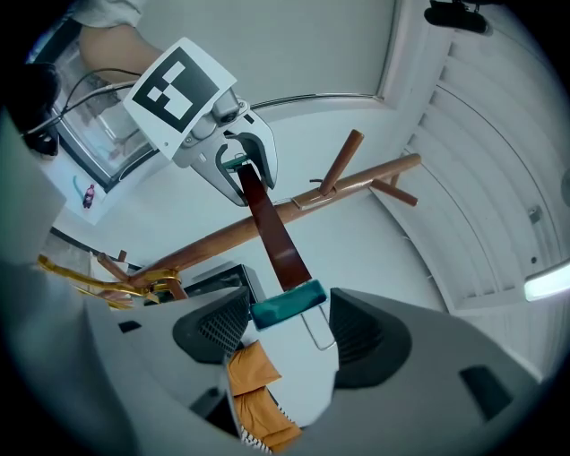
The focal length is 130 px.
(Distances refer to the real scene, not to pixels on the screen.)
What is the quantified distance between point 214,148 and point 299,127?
67.8cm

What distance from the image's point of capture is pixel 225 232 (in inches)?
7.18

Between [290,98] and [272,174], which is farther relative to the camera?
[290,98]

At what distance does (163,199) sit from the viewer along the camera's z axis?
1.898 feet

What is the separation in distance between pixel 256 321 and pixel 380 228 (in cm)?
178.3

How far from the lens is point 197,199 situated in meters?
0.71

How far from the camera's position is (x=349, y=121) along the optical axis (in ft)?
2.25

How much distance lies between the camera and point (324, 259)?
1337 millimetres

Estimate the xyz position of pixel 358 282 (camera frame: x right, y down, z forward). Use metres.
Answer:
(0.733, 0.548, 1.203)

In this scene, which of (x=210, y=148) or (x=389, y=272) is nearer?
(x=210, y=148)

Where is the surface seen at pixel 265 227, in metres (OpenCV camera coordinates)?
(-0.022, -0.001, 0.155)

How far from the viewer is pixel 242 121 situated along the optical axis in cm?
12.6

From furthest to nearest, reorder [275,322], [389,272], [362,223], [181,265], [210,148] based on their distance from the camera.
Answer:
[362,223] > [389,272] > [181,265] > [210,148] > [275,322]

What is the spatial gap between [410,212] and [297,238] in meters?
1.46

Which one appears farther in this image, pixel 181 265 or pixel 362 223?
pixel 362 223

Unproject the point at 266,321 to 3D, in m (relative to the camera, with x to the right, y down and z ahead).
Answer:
(-0.014, 0.072, 0.093)

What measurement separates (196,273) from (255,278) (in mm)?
656

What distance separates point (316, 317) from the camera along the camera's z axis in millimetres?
1093

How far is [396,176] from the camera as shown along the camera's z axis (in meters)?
0.25

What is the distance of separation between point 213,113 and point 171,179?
0.66m

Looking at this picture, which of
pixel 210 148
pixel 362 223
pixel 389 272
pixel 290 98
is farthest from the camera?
pixel 362 223

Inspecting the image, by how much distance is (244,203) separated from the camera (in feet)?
0.62

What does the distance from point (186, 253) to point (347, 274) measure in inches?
54.66
